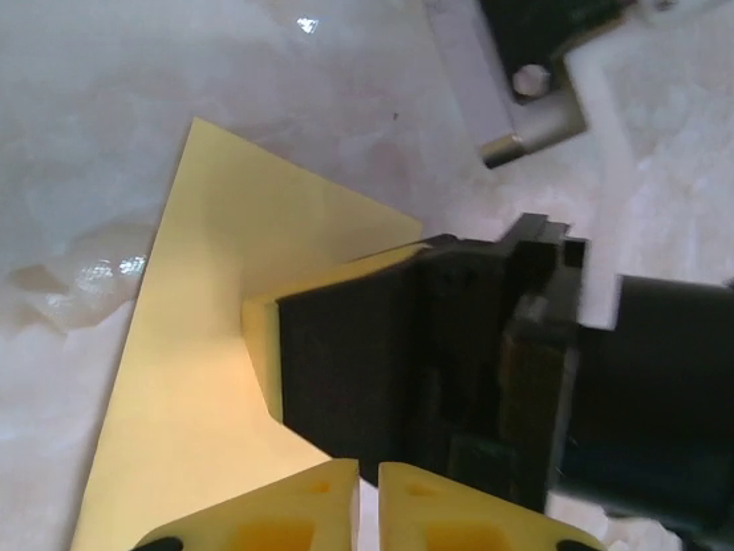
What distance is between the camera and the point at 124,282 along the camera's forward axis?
0.149 metres

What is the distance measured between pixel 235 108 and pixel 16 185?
0.215 ft

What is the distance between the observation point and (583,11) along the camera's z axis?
0.309 feet

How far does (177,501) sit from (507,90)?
0.485ft

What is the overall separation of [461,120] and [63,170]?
0.150m

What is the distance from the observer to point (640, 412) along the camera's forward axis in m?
0.098

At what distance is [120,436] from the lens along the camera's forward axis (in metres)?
0.150

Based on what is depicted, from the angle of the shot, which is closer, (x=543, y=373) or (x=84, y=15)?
(x=543, y=373)

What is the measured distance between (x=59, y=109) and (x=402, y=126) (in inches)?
4.57

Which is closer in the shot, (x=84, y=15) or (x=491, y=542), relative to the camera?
(x=491, y=542)

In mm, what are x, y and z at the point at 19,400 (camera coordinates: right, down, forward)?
(-92, 33, 136)

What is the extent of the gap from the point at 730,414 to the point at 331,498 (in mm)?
73

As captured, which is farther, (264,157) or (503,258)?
(264,157)

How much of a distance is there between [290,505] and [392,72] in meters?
0.169

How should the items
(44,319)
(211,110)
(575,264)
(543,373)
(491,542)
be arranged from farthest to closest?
(211,110)
(44,319)
(575,264)
(543,373)
(491,542)

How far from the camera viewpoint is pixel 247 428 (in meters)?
0.171

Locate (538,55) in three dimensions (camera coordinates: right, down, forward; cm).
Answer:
(3.2, -4.2, 10.0)

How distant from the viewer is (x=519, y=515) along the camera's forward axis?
0.229 ft

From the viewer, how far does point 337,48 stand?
0.612ft

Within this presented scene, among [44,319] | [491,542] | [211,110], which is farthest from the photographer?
[211,110]

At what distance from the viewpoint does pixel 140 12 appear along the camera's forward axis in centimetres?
15.0

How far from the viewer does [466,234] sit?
224mm

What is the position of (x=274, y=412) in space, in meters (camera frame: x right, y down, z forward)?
(-0.025, 0.037, 0.138)
